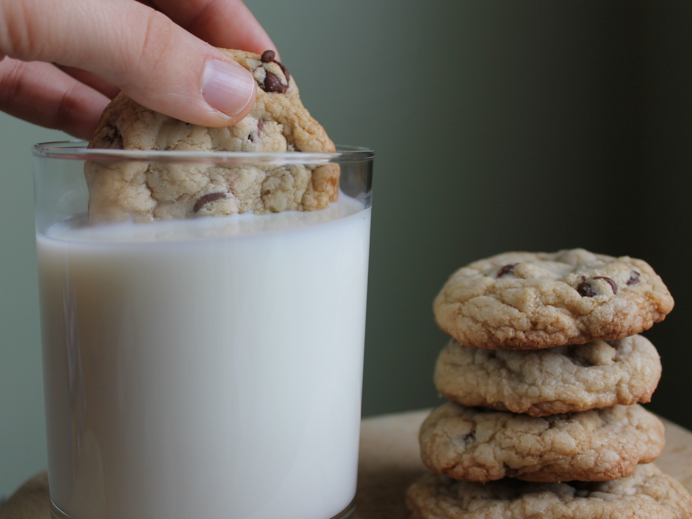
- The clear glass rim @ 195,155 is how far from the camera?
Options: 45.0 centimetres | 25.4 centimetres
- 25.4 centimetres
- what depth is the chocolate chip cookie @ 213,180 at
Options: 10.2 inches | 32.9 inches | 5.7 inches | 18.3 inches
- 10.2 inches
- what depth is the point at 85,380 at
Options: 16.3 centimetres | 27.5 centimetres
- 27.5 centimetres
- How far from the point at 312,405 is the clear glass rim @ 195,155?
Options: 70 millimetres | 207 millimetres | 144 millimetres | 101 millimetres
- 70 millimetres
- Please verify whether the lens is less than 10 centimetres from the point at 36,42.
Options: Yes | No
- No
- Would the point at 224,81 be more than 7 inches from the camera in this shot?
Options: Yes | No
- Yes
